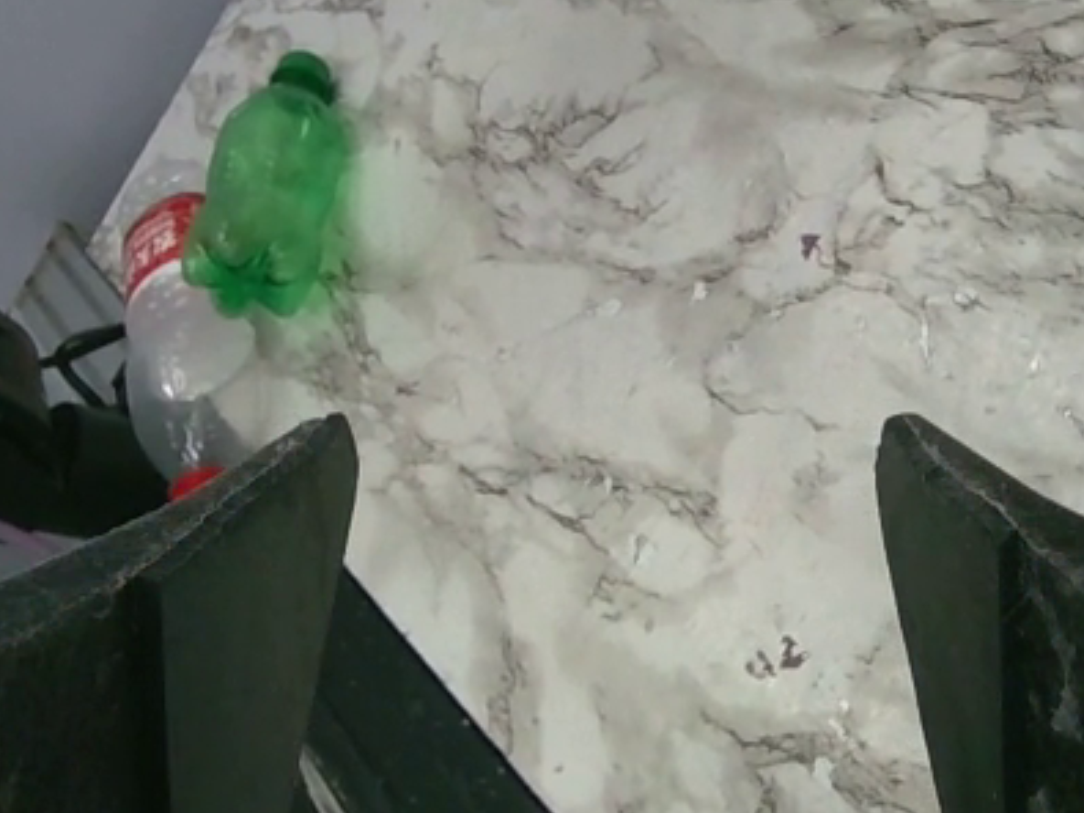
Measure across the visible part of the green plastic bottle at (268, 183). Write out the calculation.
Physical span ≈ 6.4 cm
Opposite edges: (208, 165), (340, 205)
Span in pixels = √((340 - 208)² + (205 - 165)²) = 138 px
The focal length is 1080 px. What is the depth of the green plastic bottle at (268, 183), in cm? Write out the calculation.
Depth = focal length × physical span / span in pixels = 1080 × 6.4 / 138 = 50.1 cm
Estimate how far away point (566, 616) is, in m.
0.382
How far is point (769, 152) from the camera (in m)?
0.398
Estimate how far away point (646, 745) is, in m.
0.345
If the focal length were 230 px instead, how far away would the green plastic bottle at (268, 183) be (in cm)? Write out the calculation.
Depth = focal length × physical span / span in pixels = 230 × 6.4 / 138 = 10.7 cm
